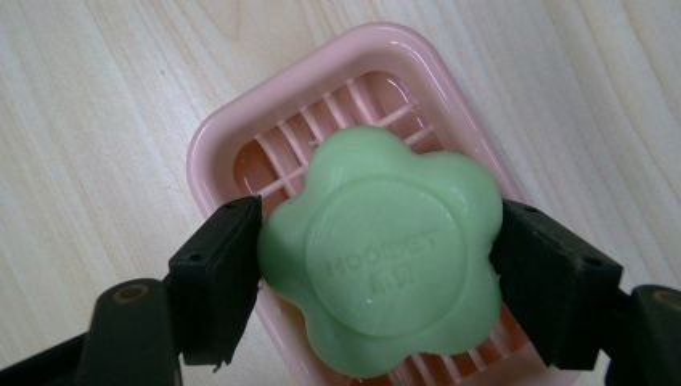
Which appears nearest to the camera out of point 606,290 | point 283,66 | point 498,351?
point 606,290

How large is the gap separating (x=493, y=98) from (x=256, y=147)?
0.295ft

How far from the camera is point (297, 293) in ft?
0.241

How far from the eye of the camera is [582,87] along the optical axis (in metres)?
0.128

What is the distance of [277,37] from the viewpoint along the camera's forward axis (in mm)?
136

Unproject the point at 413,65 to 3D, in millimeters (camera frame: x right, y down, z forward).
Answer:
(22, -38, 103)

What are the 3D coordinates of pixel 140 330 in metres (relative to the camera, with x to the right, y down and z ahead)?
(-0.032, 0.022, 0.056)

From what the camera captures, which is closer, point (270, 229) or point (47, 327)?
point (270, 229)

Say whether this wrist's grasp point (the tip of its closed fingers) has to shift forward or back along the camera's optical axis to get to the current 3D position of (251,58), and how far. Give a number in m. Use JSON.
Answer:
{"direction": "forward", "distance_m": 0.025}

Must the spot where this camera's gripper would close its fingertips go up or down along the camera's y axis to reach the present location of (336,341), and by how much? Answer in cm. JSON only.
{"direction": "down", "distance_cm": 2.4}

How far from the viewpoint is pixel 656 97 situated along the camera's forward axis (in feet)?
0.413

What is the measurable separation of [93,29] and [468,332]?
0.173 m

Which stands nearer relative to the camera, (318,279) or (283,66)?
(318,279)

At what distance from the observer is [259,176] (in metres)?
0.123

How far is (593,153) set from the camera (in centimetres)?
12.8

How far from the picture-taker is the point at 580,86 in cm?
12.8

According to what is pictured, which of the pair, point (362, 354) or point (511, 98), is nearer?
point (362, 354)

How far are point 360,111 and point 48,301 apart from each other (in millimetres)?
152

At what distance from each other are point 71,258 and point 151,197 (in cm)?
4.4

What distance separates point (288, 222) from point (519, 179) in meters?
0.098

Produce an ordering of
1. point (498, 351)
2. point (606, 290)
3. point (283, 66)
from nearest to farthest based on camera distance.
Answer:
point (606, 290) < point (498, 351) < point (283, 66)

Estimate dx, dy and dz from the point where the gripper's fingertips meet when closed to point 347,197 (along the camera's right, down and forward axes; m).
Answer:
(-0.007, -0.006, -0.043)

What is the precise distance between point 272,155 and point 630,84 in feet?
0.435

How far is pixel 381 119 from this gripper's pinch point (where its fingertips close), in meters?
0.032

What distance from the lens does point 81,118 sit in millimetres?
143

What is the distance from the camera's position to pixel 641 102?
0.414 feet

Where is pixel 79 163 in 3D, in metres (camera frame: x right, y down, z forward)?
(-0.108, -0.012, 0.144)
